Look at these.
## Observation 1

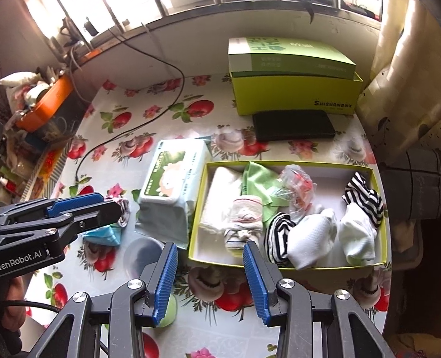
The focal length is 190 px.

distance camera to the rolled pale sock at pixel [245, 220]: 232 mm
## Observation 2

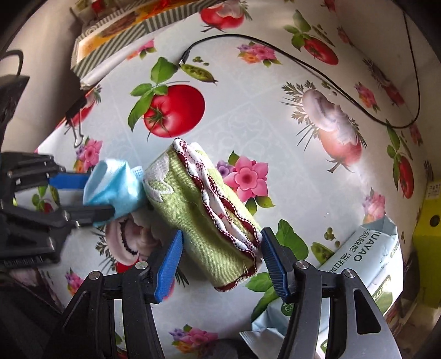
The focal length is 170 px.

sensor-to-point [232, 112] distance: 156 mm
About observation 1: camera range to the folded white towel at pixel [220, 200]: 275 mm
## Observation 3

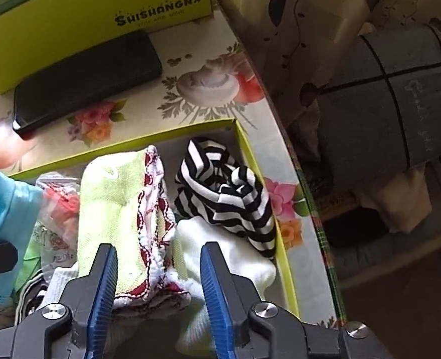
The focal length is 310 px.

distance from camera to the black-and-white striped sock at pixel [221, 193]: 180 mm
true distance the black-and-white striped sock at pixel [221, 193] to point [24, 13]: 253 mm
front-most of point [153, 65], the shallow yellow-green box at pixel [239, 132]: The shallow yellow-green box at pixel [239, 132]
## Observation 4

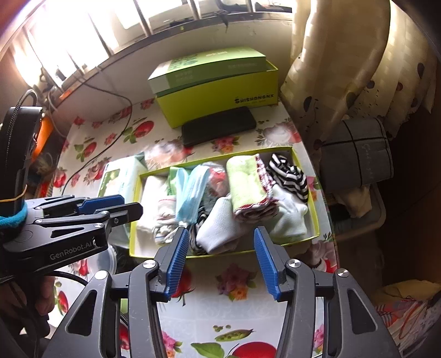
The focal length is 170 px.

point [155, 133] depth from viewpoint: 402 mm
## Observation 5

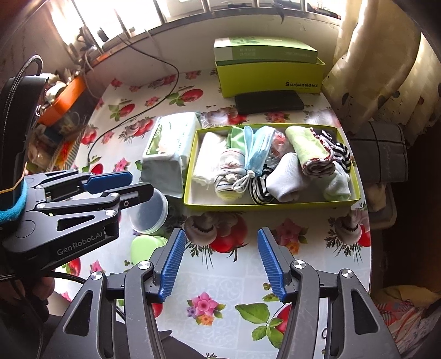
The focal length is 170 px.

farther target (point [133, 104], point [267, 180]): Point [133, 104]
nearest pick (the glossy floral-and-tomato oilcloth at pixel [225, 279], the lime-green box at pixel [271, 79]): The glossy floral-and-tomato oilcloth
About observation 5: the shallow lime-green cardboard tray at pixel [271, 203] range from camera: 234 mm
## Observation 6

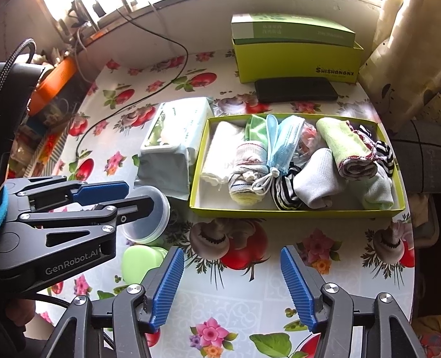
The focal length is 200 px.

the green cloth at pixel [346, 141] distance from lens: 191 mm
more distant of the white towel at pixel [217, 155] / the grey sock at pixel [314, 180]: The white towel
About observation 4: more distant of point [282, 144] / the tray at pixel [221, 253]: Point [282, 144]
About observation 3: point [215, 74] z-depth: 278 mm
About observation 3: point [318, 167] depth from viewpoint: 478 mm
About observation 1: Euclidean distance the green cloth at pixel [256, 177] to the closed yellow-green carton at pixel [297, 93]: 203 mm
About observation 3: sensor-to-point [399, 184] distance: 466 mm
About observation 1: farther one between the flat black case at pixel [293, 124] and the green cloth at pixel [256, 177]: The flat black case
